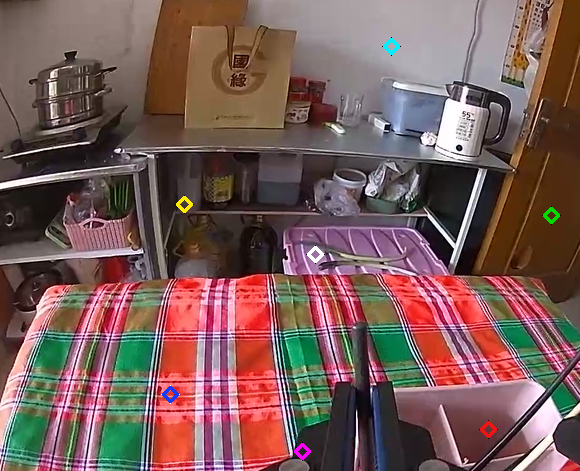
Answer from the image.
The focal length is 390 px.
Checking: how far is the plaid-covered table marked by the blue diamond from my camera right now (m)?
Maybe 0.35 m.
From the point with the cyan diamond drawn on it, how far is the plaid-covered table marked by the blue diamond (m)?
approx 1.40 m
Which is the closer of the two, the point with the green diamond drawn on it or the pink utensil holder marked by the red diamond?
the pink utensil holder marked by the red diamond
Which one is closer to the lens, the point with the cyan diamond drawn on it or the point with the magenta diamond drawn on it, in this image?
The point with the magenta diamond drawn on it, it seems.
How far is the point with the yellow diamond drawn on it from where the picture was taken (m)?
It's 1.38 m away.
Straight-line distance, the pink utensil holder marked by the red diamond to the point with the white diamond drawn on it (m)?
It's about 1.08 m.
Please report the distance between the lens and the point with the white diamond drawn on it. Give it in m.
That's 1.29 m.
